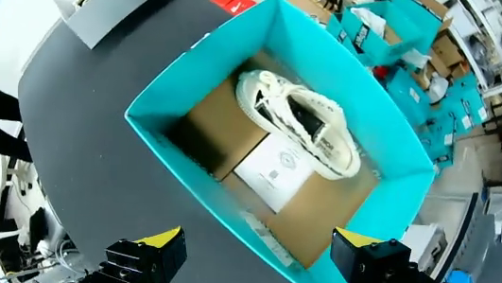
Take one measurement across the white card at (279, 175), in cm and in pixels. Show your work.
True size ≈ 11.1 cm
Edges: (254, 150), (296, 191)
Apparent size = √((296 − 254)² + (191 − 150)²) = 59 px
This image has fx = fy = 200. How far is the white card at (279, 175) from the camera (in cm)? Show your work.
Distance = focal length × true size / apparent size = 200 × 11.1 / 59 = 37.6 cm
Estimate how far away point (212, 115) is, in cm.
36.0
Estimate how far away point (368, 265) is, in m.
0.070
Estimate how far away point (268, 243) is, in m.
0.268
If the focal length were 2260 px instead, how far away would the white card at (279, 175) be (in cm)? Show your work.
Distance = focal length × true size / apparent size = 2260 × 11.1 / 59 = 425.2 cm
